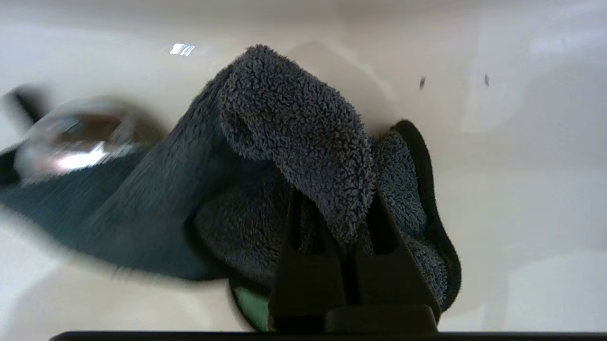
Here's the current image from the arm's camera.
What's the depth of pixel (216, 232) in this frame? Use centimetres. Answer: 12.8 centimeters
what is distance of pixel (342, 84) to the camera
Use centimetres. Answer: 18.0 centimeters
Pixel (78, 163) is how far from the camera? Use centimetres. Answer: 15.0 centimeters
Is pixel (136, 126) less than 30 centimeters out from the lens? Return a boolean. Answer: true
